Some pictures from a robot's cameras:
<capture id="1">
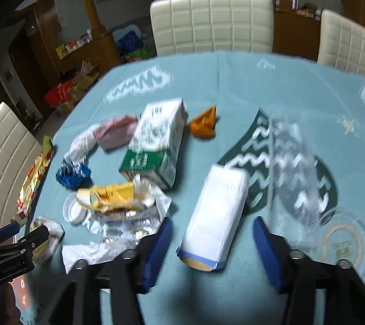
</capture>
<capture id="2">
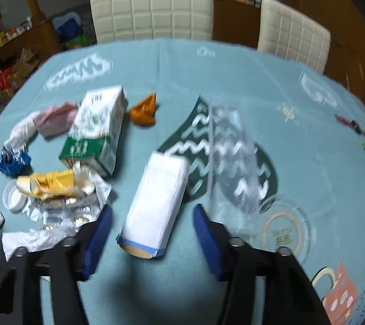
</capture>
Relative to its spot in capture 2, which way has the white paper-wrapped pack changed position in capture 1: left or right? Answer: right
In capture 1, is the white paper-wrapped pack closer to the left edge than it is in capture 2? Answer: no
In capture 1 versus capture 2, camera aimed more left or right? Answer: left
